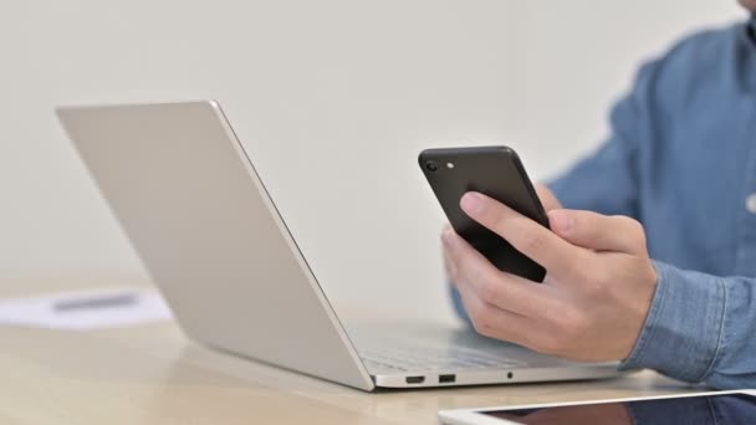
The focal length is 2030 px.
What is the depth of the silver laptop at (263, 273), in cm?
143.5
